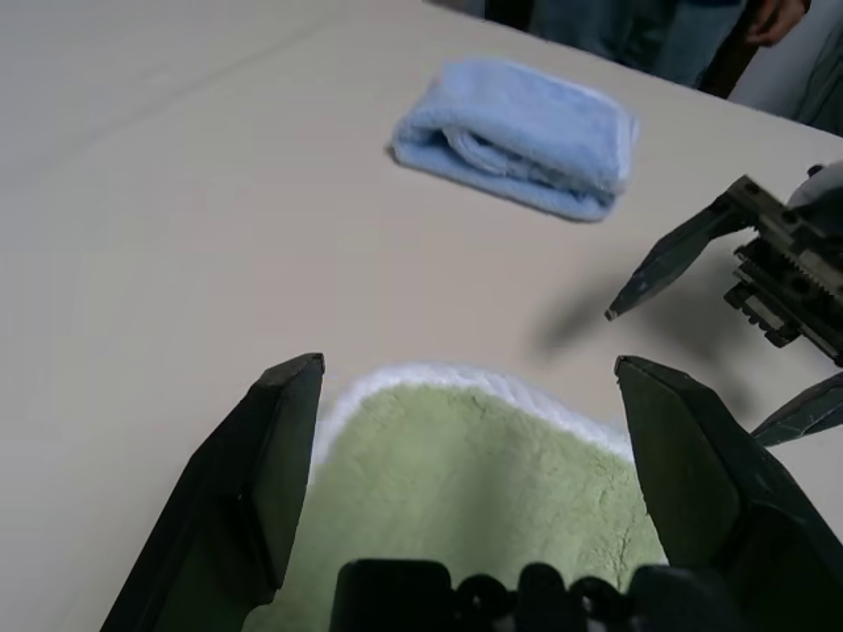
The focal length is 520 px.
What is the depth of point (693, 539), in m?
0.083
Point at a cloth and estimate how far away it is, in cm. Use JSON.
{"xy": [455, 466], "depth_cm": 19.6}
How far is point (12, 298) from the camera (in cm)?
22.6
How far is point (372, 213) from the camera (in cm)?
30.6
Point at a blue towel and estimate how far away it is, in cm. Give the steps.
Position in the image: (502, 128)
Edge pixels: (420, 101), (628, 170)
Size in the image = √((628 − 420)² + (170 − 101)²) = 219 px
Real size ≈ 14.2 cm
Distance from the camera = focal length × real size / size in the image = 520 × 14.2 / 219 = 33.7 cm
